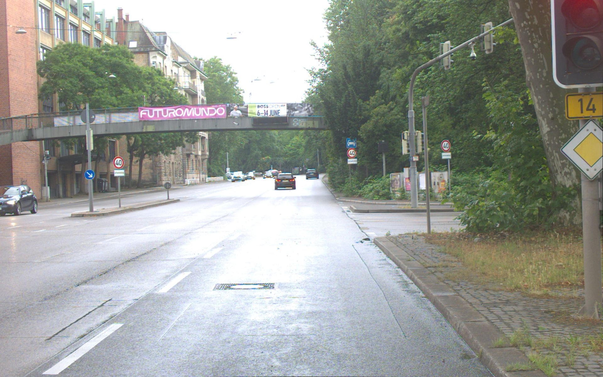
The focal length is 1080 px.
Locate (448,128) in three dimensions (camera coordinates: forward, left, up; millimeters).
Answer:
(63298, -8734, 3290)

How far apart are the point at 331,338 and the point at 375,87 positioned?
54482mm

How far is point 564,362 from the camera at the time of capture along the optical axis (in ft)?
25.5

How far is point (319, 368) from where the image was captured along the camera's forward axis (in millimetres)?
8485

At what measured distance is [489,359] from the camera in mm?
8589

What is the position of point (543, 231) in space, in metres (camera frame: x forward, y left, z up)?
(21.80, -4.95, -0.93)

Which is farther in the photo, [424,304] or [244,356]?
[424,304]

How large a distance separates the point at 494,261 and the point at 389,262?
207 cm

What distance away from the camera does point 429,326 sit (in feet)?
35.2

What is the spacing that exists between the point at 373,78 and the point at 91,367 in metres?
56.1

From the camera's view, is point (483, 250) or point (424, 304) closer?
point (424, 304)

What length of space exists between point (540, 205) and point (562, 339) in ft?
39.6

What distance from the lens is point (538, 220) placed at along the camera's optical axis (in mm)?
22129

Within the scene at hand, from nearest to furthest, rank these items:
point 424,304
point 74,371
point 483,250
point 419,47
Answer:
1. point 74,371
2. point 424,304
3. point 483,250
4. point 419,47

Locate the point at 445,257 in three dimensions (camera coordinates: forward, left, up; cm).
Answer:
(1773, -240, -118)

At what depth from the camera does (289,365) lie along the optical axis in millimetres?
8657

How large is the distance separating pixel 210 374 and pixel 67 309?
466cm

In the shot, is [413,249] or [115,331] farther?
[413,249]

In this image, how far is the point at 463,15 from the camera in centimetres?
5454

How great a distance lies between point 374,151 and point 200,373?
179ft

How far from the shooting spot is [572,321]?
10.2 metres

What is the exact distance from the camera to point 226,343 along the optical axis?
978cm

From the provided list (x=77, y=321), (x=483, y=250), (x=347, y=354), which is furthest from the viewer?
(x=483, y=250)
